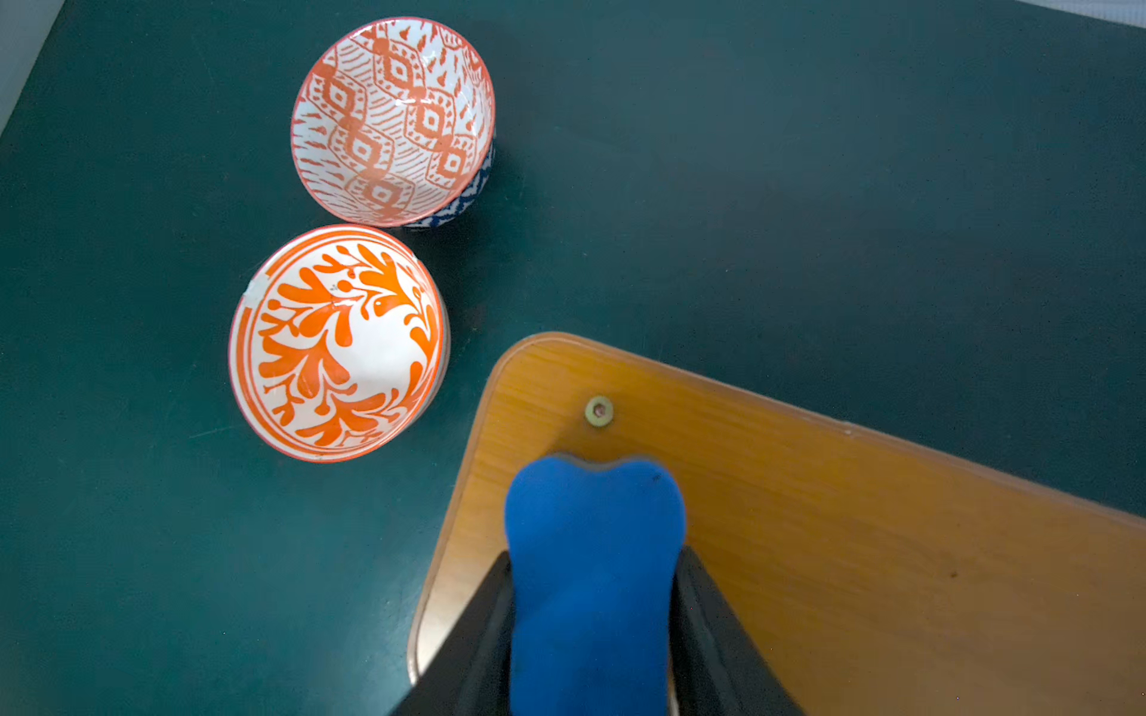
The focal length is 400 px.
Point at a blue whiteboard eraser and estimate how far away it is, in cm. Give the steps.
Pixel: (592, 515)
Endpoints: (515, 586), (671, 586)
Size in the image = 671 − 515 = 156 px
Physical size ≈ 3.1 cm
Depth = focal length × physical size / size in the image = 400 × 3.1 / 156 = 7.9 cm
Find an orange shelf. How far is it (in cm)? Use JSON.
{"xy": [868, 526], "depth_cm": 9.8}
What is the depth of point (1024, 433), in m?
0.229
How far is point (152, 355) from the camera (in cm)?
28.2
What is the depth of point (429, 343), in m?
0.235
